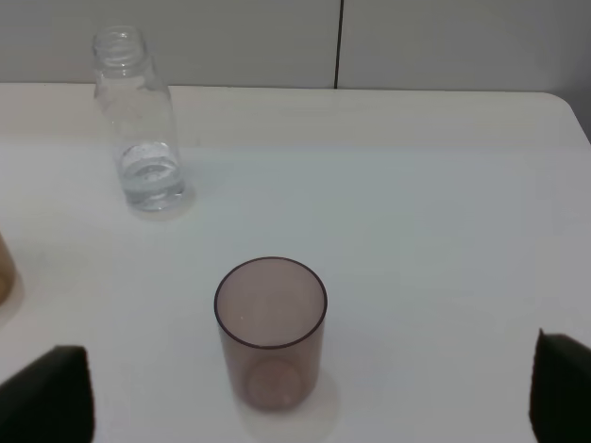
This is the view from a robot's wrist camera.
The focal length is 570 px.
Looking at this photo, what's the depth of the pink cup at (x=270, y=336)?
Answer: Approx. 40cm
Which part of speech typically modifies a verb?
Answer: An adverb typically modifies a verb.
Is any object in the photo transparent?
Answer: Yes, one of the objects is transparent.
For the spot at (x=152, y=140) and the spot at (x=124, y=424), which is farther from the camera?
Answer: The spot at (x=152, y=140)
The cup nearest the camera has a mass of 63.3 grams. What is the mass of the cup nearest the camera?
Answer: The cup has a mass of 63.3 grams.
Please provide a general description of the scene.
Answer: A clear, capless bottle and a brownish-mauve cup stand on a smooth white surface, with grey panels behind it. Part of a tan, rounded object is visible at the left edge. Dark, blurred shapes, which appear to be the gripper's fingers, intrude at the lower left and lower right.
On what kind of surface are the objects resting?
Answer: A smooth white tabletop.
